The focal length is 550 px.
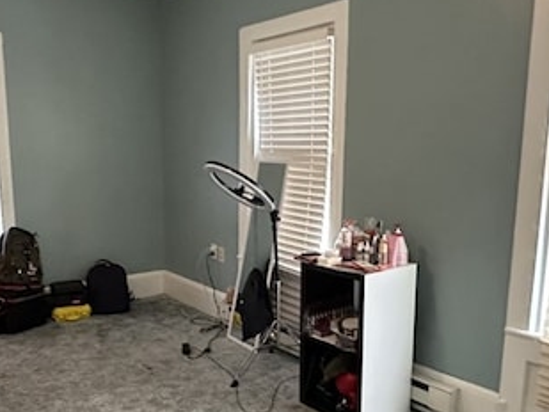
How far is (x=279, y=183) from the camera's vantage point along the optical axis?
3483 mm

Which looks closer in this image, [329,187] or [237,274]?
[329,187]

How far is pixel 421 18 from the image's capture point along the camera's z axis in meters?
2.71

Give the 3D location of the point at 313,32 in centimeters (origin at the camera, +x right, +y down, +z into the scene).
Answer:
(20, -97, 322)

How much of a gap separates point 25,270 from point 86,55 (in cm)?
167

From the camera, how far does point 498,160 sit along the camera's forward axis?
249cm

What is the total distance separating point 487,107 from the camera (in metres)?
2.51

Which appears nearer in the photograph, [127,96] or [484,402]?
[484,402]

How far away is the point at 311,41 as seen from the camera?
325 centimetres

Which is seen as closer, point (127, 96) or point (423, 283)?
point (423, 283)

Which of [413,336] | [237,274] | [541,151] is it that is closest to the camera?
[541,151]

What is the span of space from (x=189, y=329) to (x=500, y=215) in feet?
7.26

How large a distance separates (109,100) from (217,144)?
995mm

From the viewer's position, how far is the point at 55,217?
4018 millimetres

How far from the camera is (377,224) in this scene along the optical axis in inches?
115

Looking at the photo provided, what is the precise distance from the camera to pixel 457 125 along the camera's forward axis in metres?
2.62

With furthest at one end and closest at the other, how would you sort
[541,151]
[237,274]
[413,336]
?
1. [237,274]
2. [413,336]
3. [541,151]

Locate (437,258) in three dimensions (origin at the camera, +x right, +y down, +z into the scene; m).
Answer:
(0.75, 0.25, 2.73)

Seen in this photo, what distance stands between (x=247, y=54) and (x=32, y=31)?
157cm

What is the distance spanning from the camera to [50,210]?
3985 millimetres

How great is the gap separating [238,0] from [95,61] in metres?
1.23

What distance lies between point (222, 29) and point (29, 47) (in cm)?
139

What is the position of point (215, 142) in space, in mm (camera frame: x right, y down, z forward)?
(-439, -450, 3982)
